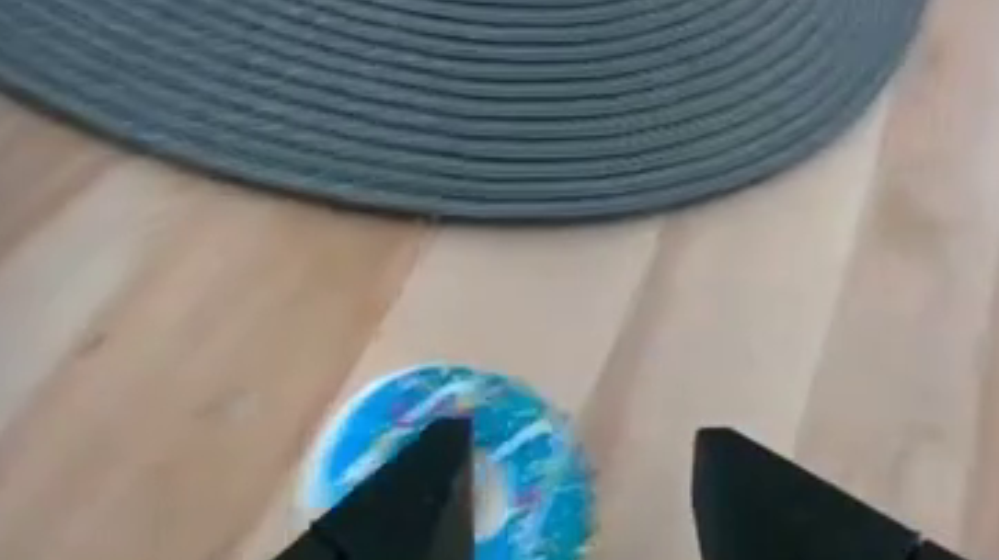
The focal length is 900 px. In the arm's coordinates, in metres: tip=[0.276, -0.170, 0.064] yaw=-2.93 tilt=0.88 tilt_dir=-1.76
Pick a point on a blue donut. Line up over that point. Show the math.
Blue donut: at (550, 492)
Spot straight below the gripper: (429, 547)
Error right in the picture: about 0.014 m
Error up in the picture: about 0.006 m
Picture right, in the arm's axes = (cos(yaw), sin(yaw)) = (cos(-2.93), sin(-2.93)) = (-0.978, -0.210)
Picture up, in the arm's axes = (-sin(yaw), cos(yaw)) = (0.210, -0.978)
Move = error right * picture right + error up * picture up = 0.014 * (-0.978, -0.210) + 0.006 * (0.210, -0.978) = (-0.012, -0.009) m
Target = tip + move = (0.276, -0.170) + (-0.012, -0.009) = (0.264, -0.179) m
Length of the move = sqrt((-0.012)^2 + (-0.009)^2) = 0.015 m
Already lined up (within 0.02 m)? 0.015 < 0.02, so yes
